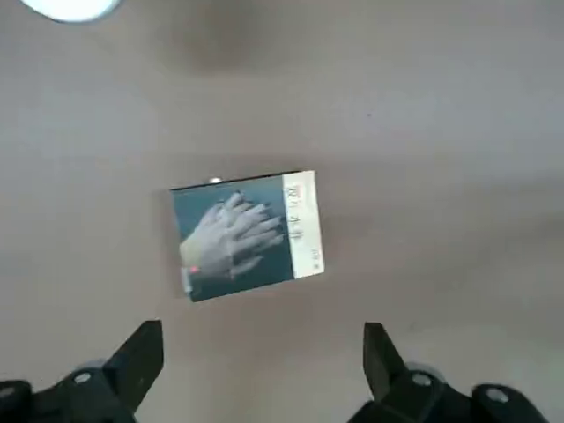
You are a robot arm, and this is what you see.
**Question:** What is the distance between the camera and point (269, 360) (centimetres)? Roughly is fine. Digits only.
**Answer:** 58

**Question:** Let me know the depth of point (525, 209). In centimetres, please. Roughly is fine. Digits only.
**Answer:** 65

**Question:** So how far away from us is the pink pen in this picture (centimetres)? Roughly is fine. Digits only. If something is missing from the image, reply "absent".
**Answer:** absent

